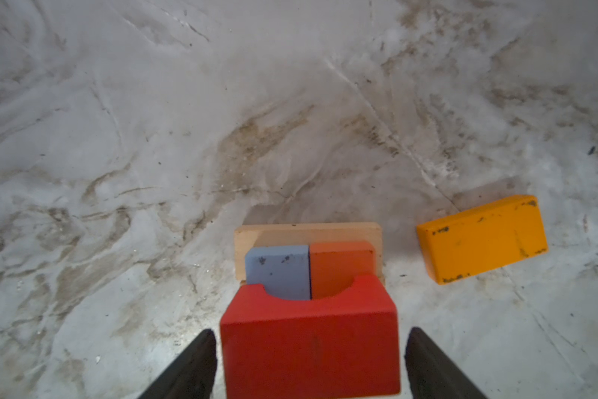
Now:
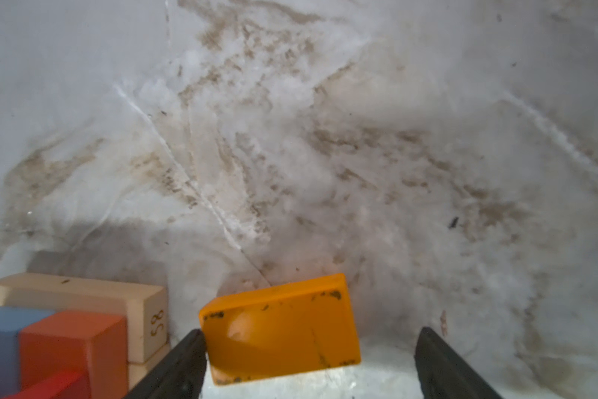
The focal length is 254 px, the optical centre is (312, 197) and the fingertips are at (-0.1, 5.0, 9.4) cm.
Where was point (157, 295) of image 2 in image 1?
[378, 226]
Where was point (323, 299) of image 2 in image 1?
[523, 207]
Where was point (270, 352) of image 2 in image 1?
[484, 252]
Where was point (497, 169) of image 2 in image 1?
out of view
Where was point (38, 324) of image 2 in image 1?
[315, 248]
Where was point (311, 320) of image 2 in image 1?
[515, 224]
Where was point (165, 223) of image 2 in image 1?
[371, 171]
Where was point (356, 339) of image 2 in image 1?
[544, 234]
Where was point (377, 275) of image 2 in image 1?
[539, 194]
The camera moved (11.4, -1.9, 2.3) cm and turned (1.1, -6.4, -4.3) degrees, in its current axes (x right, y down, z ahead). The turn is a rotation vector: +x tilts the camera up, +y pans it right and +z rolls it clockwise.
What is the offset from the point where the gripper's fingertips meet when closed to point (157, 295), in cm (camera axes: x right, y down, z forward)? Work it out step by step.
Same point in image 1: (378, 226)
Lens distortion: small
With the camera's turn undone = (378, 226) rotated by (-1.1, 6.4, 4.3) degrees = (407, 238)
Disparity in x = 407 - 157 = 250 px
Pixels from centre = 407 - 312 = 95 px
Depth = (focal length * move right - pixels from centre * move ahead) / disparity = (254 * 11.4 - 95 * 2.3) / 250 = (2895.6 - 218.5) / 250 = 2677.1 / 250 = 10.7 cm
Right of the camera ~ -6.5 cm
Down from the camera ~ 3.9 cm
From the fingertips = (right, down, depth) - fingertips = (-6.5, 3.9, 10.7) - (-0.1, 5.0, 9.4) = (-6.4, -1.1, 1.3) cm
If I closed now, would that point be between the fingertips? no
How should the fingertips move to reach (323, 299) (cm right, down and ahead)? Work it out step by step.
Same point in image 1: (523, 207)
Lens distortion: small
With the camera's turn undone = (523, 207) rotated by (-1.1, 6.4, 4.3) degrees = (575, 232)
Disparity in x = 575 - 323 = 252 px
Pixels from centre = 575 - 312 = 263 px
Depth = (focal length * move right - pixels from centre * move ahead) / disparity = (254 * 11.4 - 263 * 2.3) / 252 = (2895.6 - 604.9) / 252 = 2290.7 / 252 = 9.1 cm
Right of the camera ~ 0.4 cm
Down from the camera ~ 3.4 cm
From the fingertips = (right, down, depth) - fingertips = (0.4, 3.4, 9.1) - (-0.1, 5.0, 9.4) = (0.5, -1.6, -0.3) cm
If I closed now, would that point be between the fingertips? maybe
